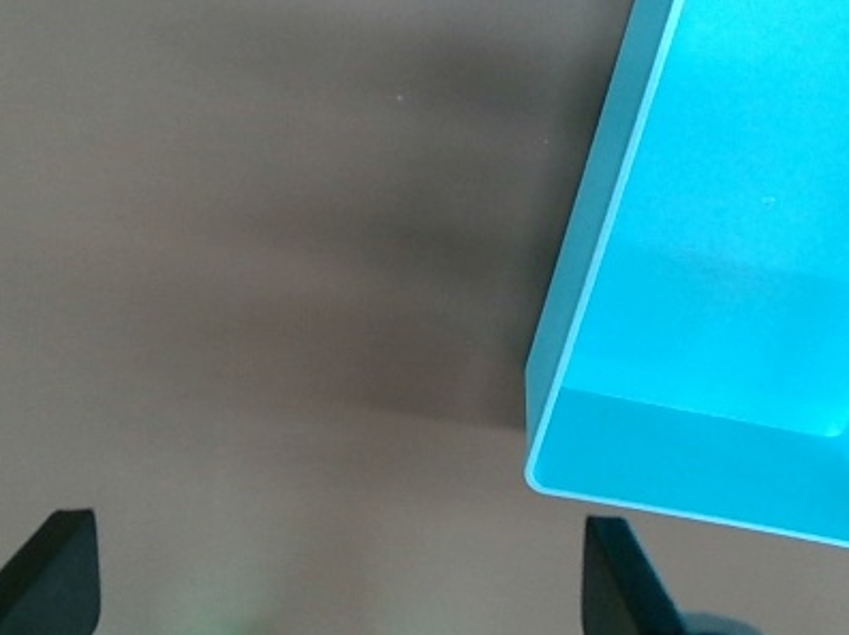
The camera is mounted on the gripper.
- how far sideways is the turquoise bin @ (x=813, y=298) from the tool tip
Give it in cm.
- Should be 27.0cm to the right.
- Distance the end effector must still advance to draw even with the turquoise bin @ (x=813, y=298) (cm)?
- The turquoise bin @ (x=813, y=298) is 34.7cm ahead.
